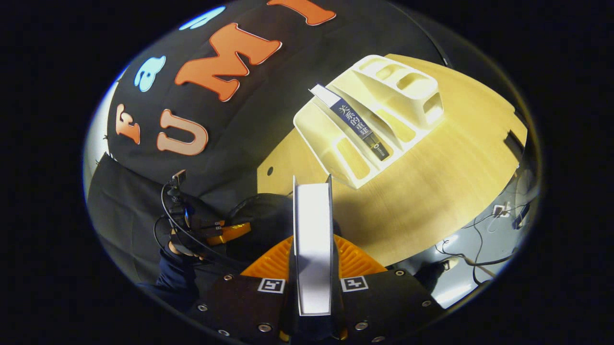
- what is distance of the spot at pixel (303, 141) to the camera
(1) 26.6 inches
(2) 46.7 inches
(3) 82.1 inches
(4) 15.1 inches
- 1
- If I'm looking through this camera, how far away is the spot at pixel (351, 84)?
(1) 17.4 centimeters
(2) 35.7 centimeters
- 2
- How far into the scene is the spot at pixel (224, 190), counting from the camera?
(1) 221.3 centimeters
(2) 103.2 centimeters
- 2
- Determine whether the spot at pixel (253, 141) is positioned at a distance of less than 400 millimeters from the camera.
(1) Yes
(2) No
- 2
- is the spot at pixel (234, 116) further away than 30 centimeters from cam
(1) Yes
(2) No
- 1
